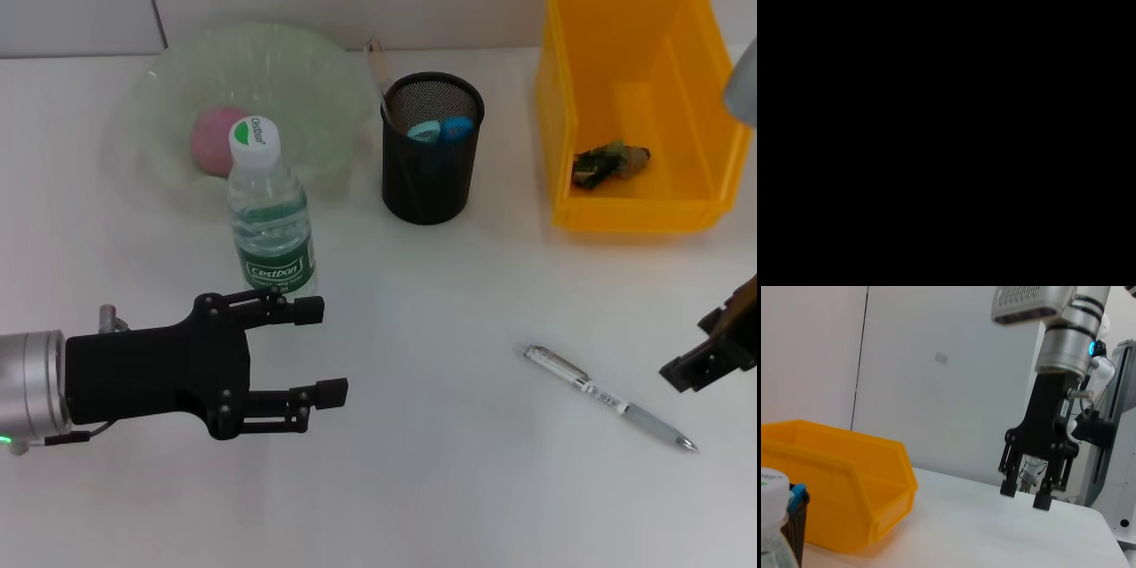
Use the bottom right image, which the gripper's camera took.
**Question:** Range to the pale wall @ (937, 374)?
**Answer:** 82.5 cm

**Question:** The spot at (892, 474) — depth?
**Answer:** 52.8 cm

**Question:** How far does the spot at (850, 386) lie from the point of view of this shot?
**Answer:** 84.4 cm

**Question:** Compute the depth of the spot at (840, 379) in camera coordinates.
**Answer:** 79.4 cm

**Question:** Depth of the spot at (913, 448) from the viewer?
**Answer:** 86.0 cm

